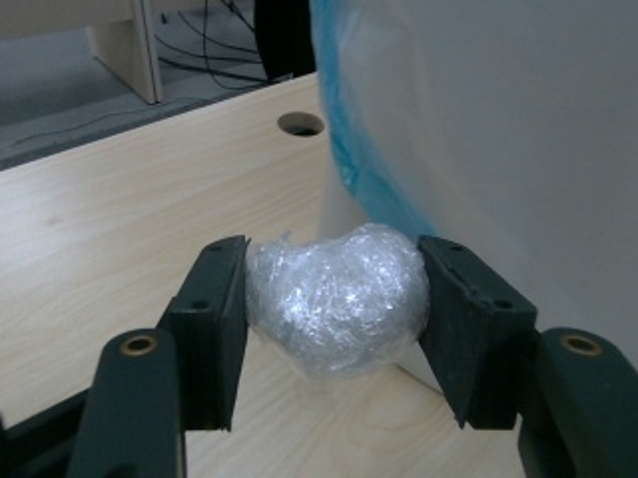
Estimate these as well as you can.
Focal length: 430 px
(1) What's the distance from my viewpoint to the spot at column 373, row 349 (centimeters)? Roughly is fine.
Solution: 9
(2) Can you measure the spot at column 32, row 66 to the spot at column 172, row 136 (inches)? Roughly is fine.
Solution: 71
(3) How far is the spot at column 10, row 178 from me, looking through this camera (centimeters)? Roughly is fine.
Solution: 34
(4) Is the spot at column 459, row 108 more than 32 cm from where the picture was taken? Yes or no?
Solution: no
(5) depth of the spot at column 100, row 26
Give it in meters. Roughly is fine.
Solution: 1.63
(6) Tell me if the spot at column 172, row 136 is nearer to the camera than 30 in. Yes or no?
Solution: yes
